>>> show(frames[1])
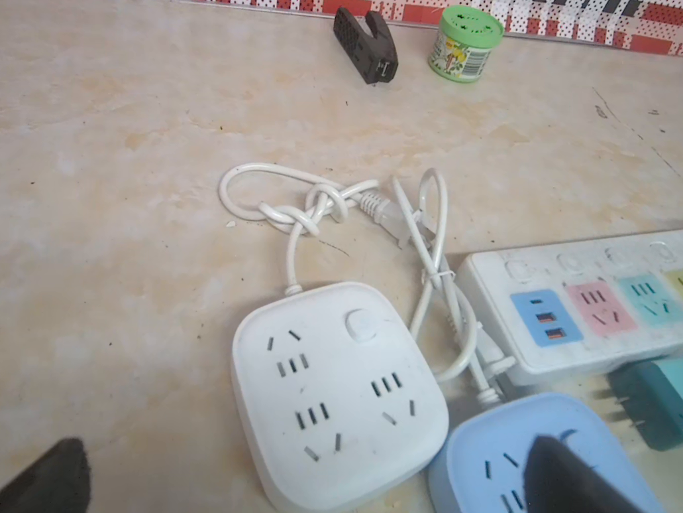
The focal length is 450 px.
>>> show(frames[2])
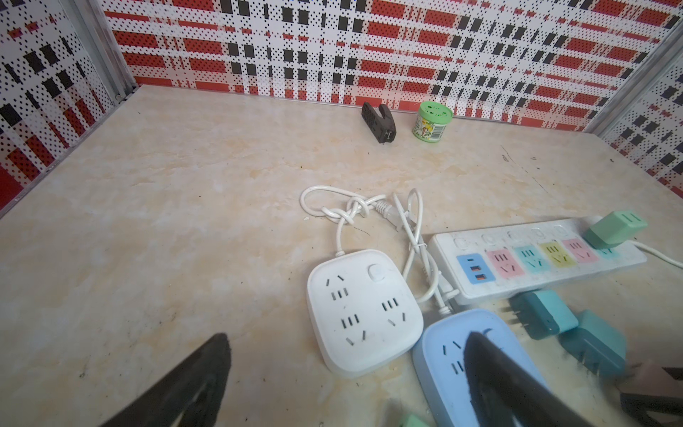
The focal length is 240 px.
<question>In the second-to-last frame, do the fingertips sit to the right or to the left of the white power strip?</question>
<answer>left</answer>
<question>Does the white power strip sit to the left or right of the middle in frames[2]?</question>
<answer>right</answer>
